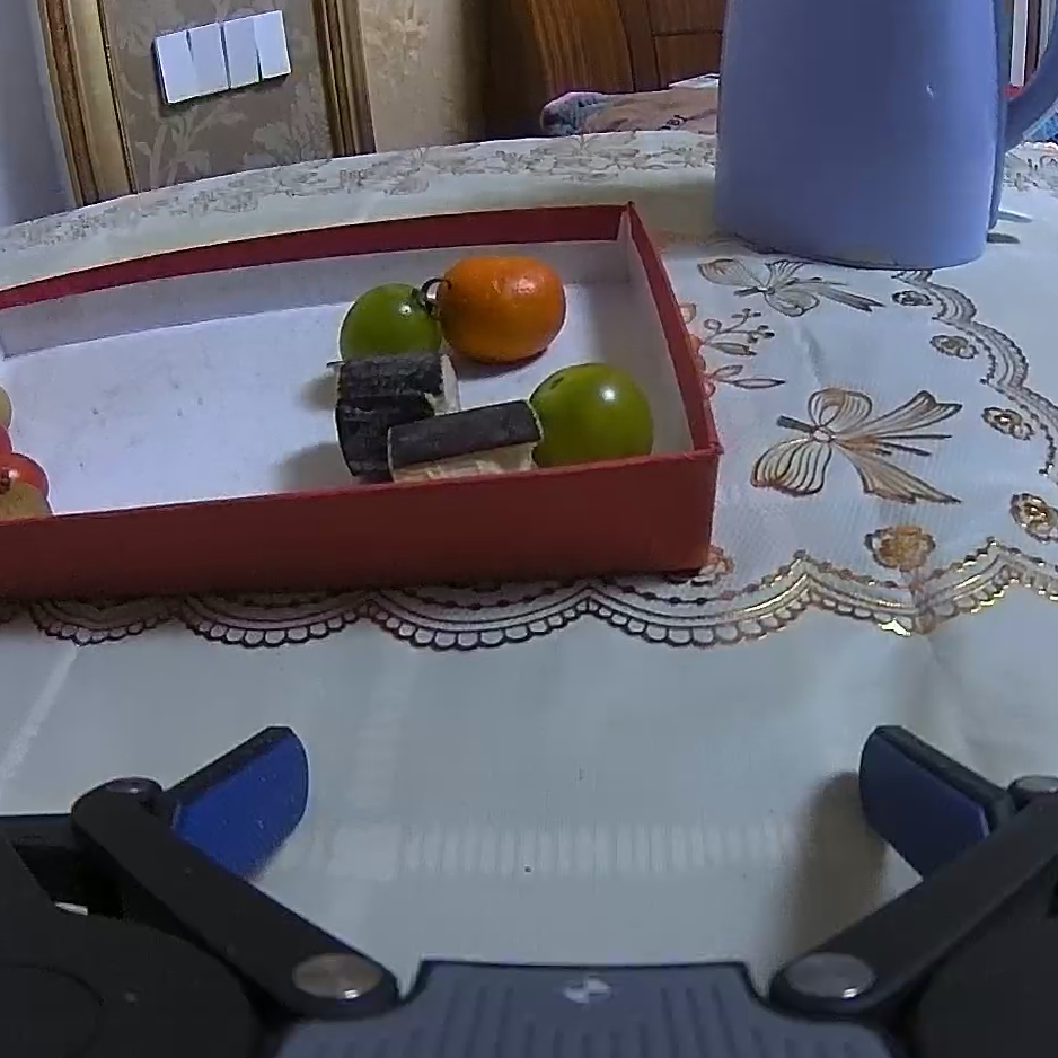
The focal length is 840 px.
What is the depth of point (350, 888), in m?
0.138
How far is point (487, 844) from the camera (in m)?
0.145
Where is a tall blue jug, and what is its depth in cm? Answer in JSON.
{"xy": [866, 113], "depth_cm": 33.3}
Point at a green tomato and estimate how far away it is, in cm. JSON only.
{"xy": [390, 322], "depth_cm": 25.6}
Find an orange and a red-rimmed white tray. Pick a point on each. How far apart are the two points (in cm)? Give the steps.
Orange: pixel (496, 306), depth ≈ 26.5 cm
Red-rimmed white tray: pixel (170, 382), depth ≈ 29.9 cm
Gap across the image ≈ 13.5 cm
Depth gap = 29.9 − 26.5 = 3.4 cm
Straight-line distance = √(gap across the image² + depth gap²) = √(13.5² + 3.4²) = 13.9 cm
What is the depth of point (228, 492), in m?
0.236
